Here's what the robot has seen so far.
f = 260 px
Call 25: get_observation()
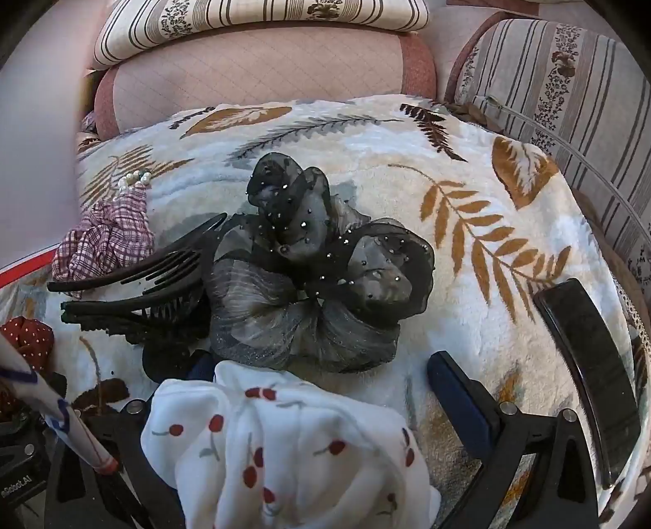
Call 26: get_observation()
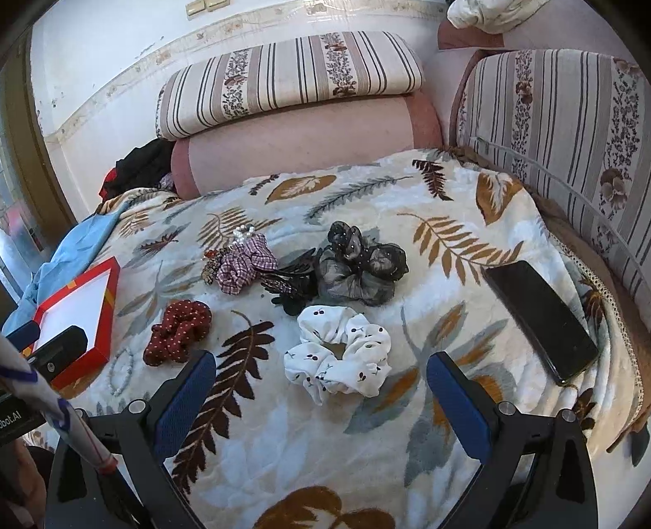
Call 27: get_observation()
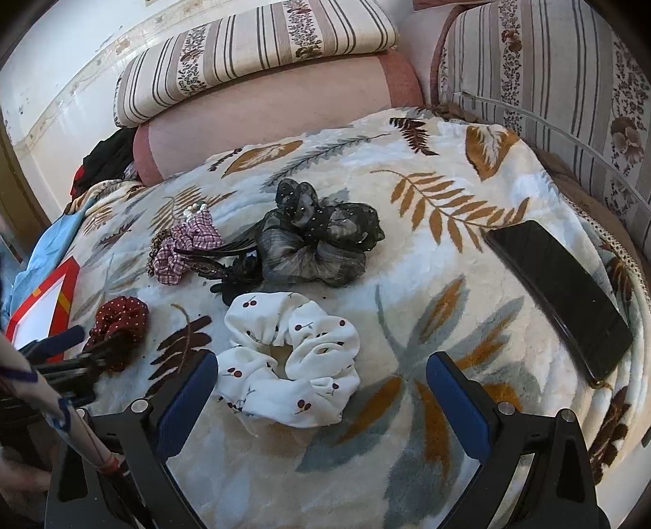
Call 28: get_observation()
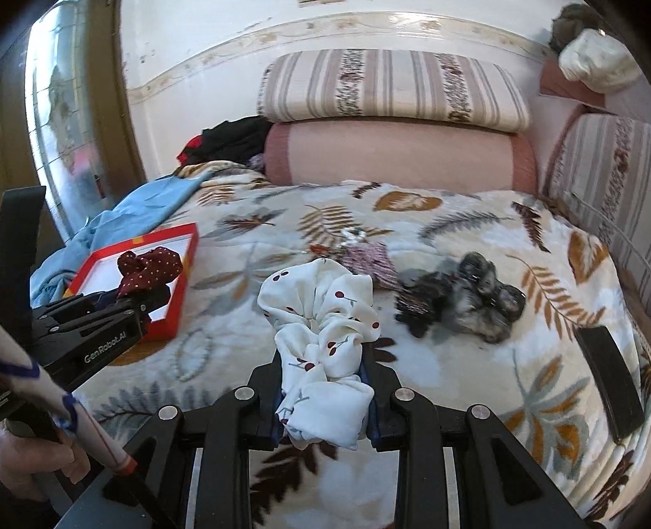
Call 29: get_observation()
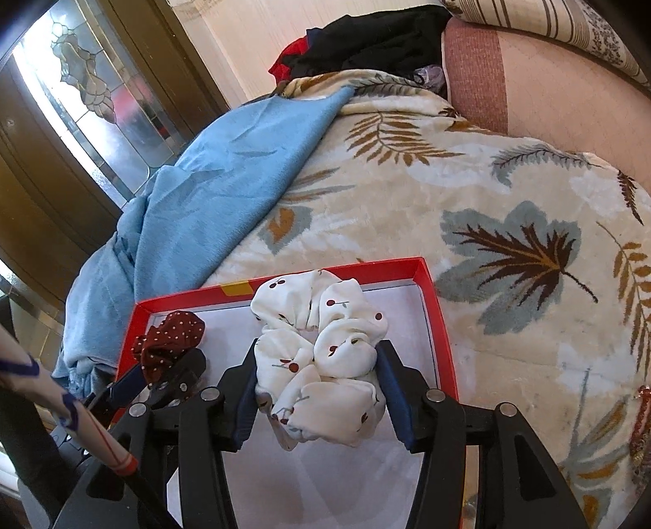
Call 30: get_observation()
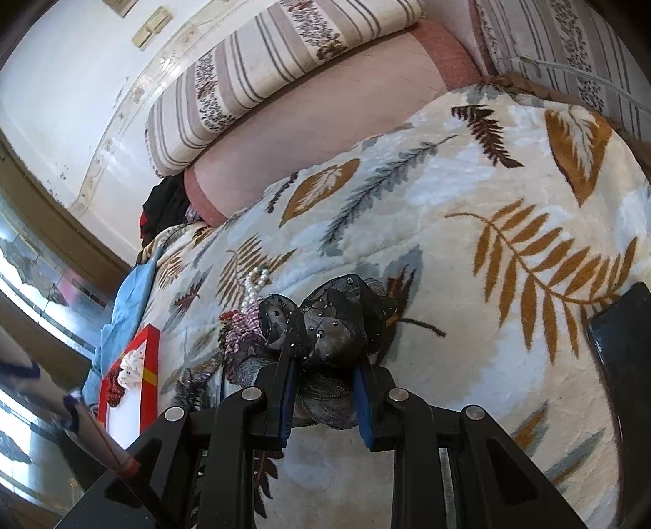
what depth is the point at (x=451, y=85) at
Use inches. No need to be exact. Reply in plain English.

About 15 in.

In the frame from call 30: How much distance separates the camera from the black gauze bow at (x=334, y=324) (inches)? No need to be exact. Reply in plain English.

The depth is 4 in.

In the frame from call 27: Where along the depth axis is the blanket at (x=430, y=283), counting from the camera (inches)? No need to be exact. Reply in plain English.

The depth is 7 in.

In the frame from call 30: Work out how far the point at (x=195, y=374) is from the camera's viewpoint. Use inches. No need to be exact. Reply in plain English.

It's about 12 in away.

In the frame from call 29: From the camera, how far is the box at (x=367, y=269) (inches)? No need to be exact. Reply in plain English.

The camera is 7 in from the box at (x=367, y=269).

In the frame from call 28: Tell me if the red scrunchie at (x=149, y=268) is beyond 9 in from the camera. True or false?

False

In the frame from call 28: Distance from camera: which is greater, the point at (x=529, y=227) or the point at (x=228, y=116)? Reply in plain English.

Farther: the point at (x=228, y=116)

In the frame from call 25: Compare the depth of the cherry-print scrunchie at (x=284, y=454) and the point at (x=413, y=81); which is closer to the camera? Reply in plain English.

The cherry-print scrunchie at (x=284, y=454), by the look of it.

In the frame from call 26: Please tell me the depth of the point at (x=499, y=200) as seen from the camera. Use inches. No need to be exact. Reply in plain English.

Maybe 14 in.

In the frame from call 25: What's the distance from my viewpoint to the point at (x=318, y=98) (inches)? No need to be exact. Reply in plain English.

Approximately 17 in.

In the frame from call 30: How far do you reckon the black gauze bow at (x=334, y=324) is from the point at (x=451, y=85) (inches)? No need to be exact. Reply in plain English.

Roughly 21 in.

